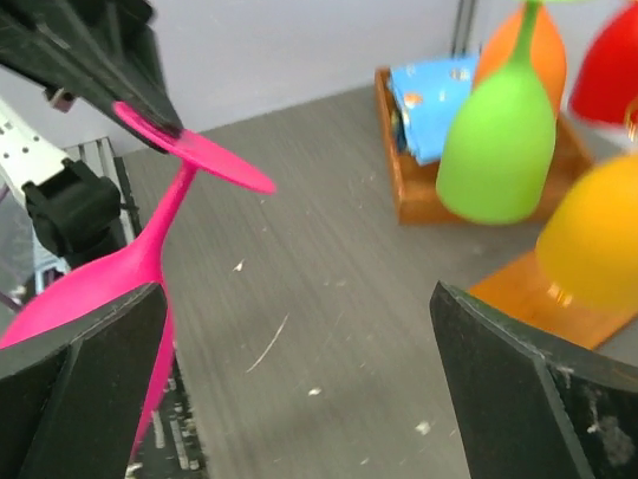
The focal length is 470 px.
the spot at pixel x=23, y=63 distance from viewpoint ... 193 millimeters
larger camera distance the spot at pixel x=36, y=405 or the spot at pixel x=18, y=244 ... the spot at pixel x=18, y=244
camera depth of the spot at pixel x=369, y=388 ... 459 millimeters
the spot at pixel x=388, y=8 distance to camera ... 850 millimeters
